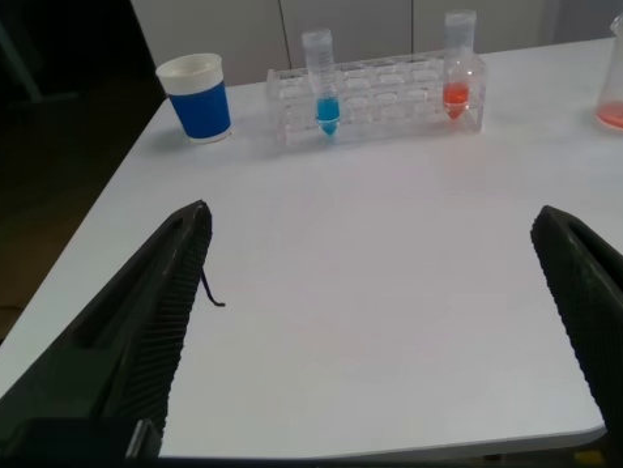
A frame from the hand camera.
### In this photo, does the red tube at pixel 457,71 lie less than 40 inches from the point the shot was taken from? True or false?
true

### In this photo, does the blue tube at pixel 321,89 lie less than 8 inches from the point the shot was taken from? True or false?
false

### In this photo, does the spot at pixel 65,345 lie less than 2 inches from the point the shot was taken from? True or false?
false

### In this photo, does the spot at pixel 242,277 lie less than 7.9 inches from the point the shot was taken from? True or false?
false

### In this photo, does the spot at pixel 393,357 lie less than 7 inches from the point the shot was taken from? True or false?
false

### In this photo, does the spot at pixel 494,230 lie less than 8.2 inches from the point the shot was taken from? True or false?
false

